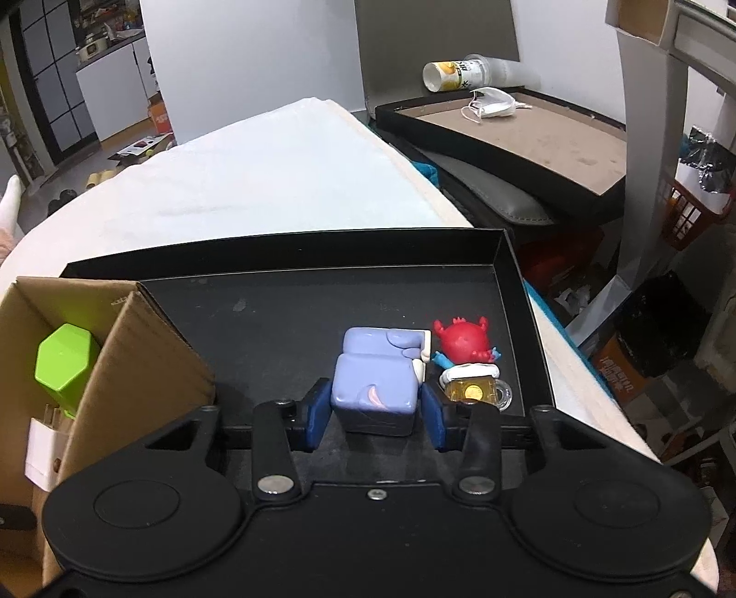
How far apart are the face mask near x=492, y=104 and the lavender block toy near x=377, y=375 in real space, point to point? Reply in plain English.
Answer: distance from the face mask near x=492, y=104 to the lavender block toy near x=377, y=375 is roughly 23.2 in
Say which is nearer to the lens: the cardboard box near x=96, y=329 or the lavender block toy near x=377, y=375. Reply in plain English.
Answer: Measured from the camera, the closer of the cardboard box near x=96, y=329 and the lavender block toy near x=377, y=375 is the lavender block toy.
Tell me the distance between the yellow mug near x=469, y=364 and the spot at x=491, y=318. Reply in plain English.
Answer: Measured in 3D, the distance from the yellow mug near x=469, y=364 to the spot at x=491, y=318 is 2.4 in.
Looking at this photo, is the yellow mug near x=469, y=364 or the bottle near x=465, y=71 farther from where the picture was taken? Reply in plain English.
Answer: Ranking the yellow mug near x=469, y=364 and the bottle near x=465, y=71 by depth, the farther comes out as the bottle.
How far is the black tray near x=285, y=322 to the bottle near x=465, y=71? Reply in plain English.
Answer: The Euclidean distance from the black tray near x=285, y=322 to the bottle near x=465, y=71 measures 24.3 in.
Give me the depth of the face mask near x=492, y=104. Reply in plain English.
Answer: The face mask near x=492, y=104 appears at a camera distance of 20.6 in.
